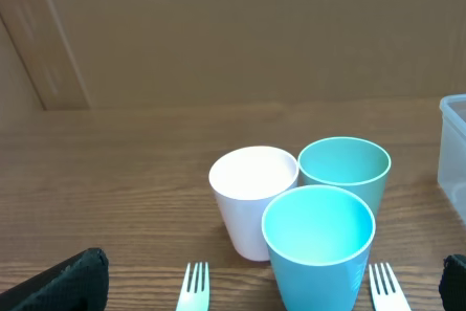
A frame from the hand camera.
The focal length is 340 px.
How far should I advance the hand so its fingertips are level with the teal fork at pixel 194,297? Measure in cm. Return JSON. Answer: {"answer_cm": 12.1}
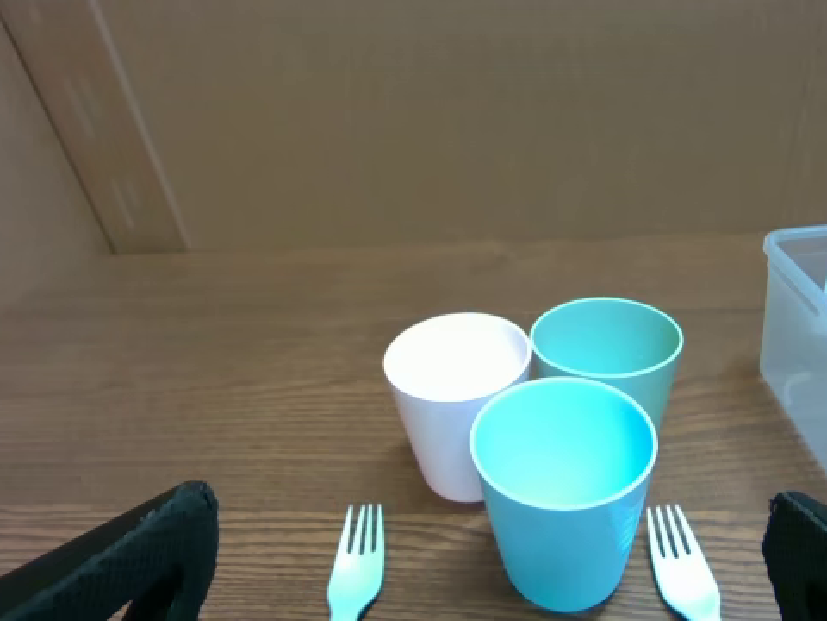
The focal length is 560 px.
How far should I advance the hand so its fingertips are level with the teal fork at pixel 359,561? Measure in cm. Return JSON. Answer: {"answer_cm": 12.1}
